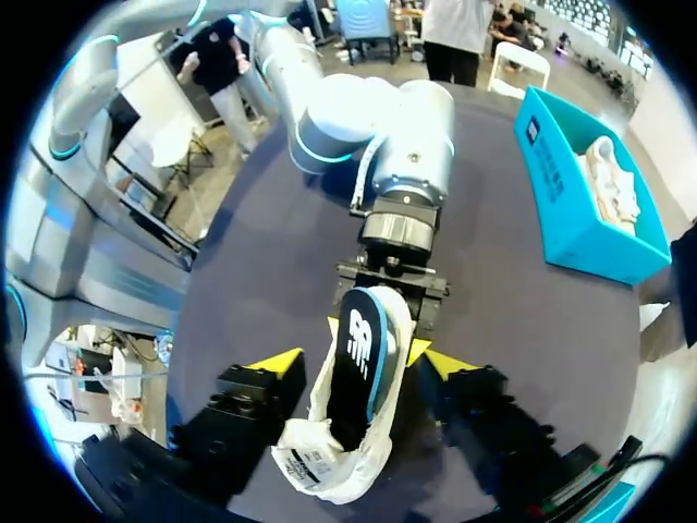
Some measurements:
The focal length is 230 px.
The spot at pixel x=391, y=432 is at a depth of 0.241m.
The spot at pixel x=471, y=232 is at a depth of 0.323m.
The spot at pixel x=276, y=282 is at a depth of 0.338m.
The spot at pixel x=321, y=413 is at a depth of 0.191m.
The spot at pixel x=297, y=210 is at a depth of 0.382m.
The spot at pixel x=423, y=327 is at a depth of 0.242m.
